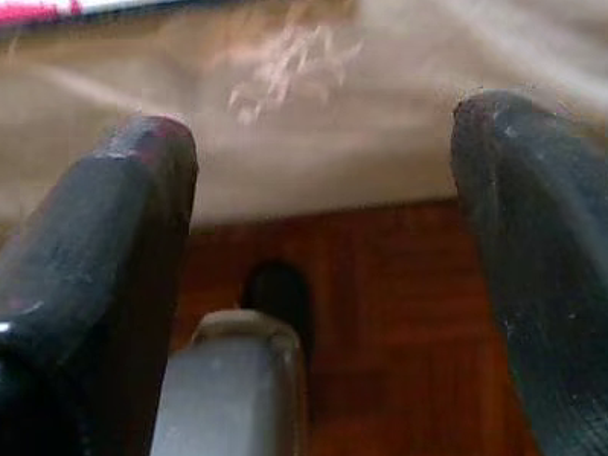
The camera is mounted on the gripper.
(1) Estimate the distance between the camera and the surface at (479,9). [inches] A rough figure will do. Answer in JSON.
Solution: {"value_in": 9}
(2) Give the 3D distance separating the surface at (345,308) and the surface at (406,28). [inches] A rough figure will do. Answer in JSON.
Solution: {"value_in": 20}
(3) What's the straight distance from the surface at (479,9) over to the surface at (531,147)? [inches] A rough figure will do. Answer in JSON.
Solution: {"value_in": 7}
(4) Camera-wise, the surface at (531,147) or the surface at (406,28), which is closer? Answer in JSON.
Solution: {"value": "surface at (531,147)"}
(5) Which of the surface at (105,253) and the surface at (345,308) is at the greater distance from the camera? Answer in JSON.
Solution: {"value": "surface at (345,308)"}
